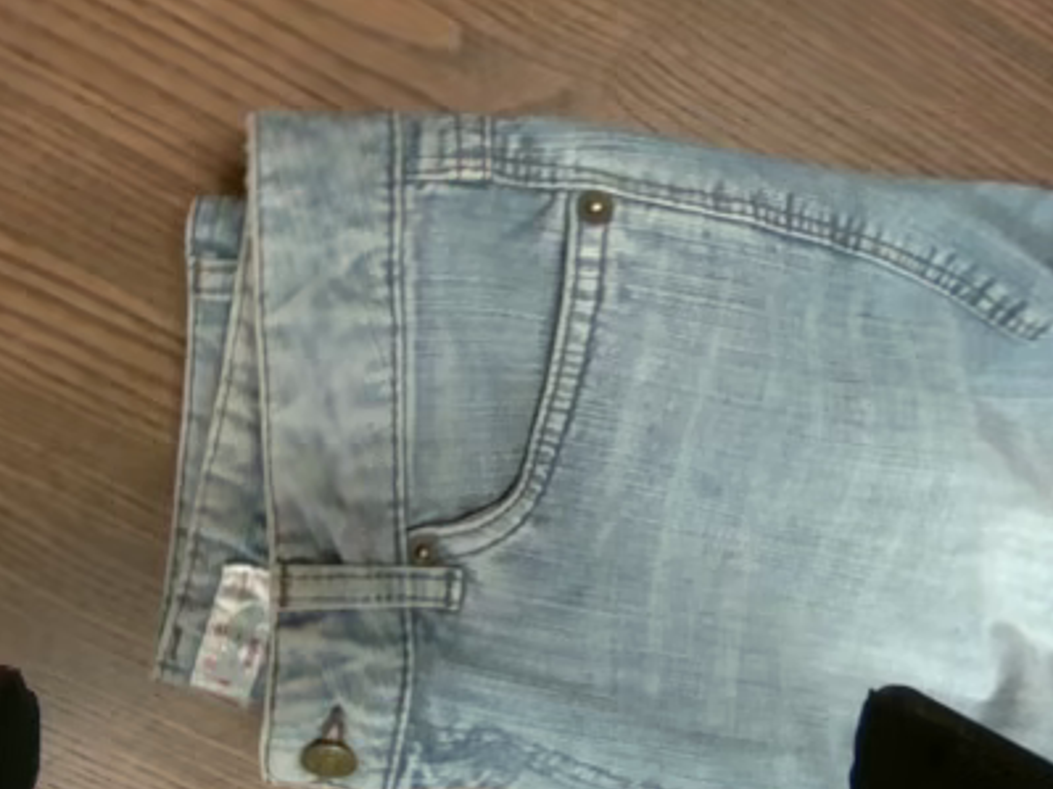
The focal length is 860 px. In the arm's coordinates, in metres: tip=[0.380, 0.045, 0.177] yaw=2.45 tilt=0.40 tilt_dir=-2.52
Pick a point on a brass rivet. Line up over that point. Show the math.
Brass rivet: at (597, 201)
Where the gripper would land: (385, 484)
Gap right in the image ≈ 0.065 m
Gap up in the image ≈ 0.089 m
Image right, in the arm's axes = (cos(yaw), sin(yaw)) = (cos(2.45), sin(2.45)) = (-0.770, 0.638)
Image up, in the arm's axes = (-sin(yaw), cos(yaw)) = (-0.638, -0.770)
Move = gap right × image right + gap up × image up = 0.065 × (-0.770, 0.638) + 0.089 × (-0.638, -0.770) = (-0.107, -0.027) m
Target = tip + move = (0.380, 0.045) + (-0.107, -0.027) = (0.273, 0.018) m
Length of the move = √((-0.107)² + (-0.027)²) = 0.110 m
Lined up before moving (within 0.02 m)? 0.110 ≥ 0.02, so no
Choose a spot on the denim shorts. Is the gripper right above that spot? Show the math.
Denim shorts: at (698, 436)
Where the gripper would land: (385, 484)
Gap right in the image ≈ 0.101 m
Gap up in the image ≈ 0.015 m
Image right, in the arm's axes = (cos(yaw), sin(yaw)) = (cos(2.45), sin(2.45)) = (-0.770, 0.638)
Image up, in the arm's axes = (-sin(yaw), cos(yaw)) = (-0.638, -0.770)
Move = gap right × image right + gap up × image up = 0.101 × (-0.770, 0.638) + 0.015 × (-0.638, -0.770) = (-0.087, 0.053) m
Target = tip + move = (0.380, 0.045) + (-0.087, 0.053) = (0.293, 0.098) m
Length of the move = √((-0.087)² + 0.053²) = 0.102 m
Lined up (within 0.02 m)? 0.102 ≥ 0.02, so no
